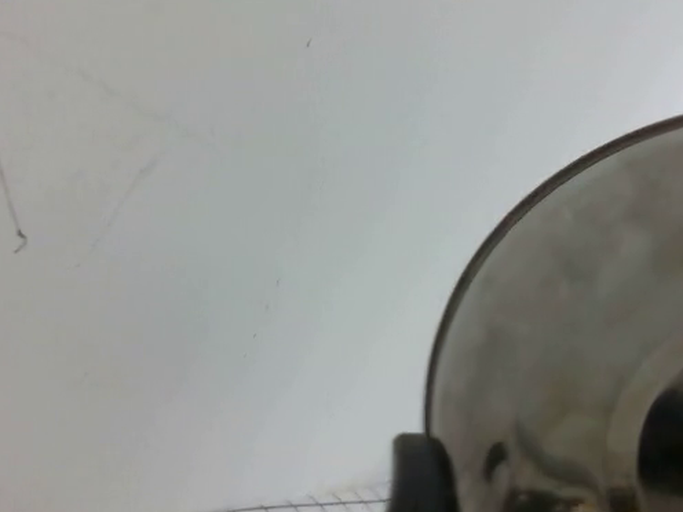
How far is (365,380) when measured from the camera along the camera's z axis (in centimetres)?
67.0

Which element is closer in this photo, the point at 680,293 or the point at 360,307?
the point at 680,293

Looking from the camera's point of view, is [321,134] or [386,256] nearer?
[321,134]

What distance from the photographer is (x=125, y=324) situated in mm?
433

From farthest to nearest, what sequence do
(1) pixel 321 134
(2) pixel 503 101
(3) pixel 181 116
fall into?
(2) pixel 503 101 > (1) pixel 321 134 > (3) pixel 181 116

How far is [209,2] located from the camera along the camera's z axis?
0.337 metres

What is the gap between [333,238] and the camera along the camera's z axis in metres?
0.504

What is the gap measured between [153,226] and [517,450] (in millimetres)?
292

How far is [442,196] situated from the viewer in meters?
0.549

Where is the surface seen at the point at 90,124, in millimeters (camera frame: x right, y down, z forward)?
(-100, -53, 333)

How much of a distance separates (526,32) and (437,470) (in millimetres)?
435

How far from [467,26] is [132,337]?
0.809 ft

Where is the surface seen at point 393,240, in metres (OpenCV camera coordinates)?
(0.034, -0.010, 0.548)

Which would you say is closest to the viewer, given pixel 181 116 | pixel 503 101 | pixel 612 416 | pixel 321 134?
pixel 612 416

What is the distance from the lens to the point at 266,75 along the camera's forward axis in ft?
1.265

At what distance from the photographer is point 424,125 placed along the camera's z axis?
1.606 ft

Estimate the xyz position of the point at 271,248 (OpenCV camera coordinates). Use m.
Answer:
(-0.040, -0.004, 0.472)

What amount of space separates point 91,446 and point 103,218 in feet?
0.608

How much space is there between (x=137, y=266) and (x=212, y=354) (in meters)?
0.117

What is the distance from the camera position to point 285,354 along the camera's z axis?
1.853ft

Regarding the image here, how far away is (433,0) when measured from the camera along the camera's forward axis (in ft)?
1.403

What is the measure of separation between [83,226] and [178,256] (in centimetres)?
6.7

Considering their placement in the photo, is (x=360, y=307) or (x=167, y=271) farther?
(x=360, y=307)
